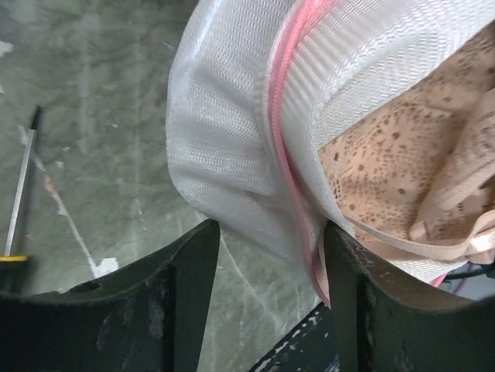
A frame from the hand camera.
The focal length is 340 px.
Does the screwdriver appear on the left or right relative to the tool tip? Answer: left
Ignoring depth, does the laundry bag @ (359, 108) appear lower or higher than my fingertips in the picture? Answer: higher
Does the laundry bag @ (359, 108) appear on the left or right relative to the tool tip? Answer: right
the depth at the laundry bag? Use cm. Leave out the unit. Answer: 10.2
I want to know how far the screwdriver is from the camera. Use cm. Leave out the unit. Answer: 15.1
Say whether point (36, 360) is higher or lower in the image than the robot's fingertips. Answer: lower
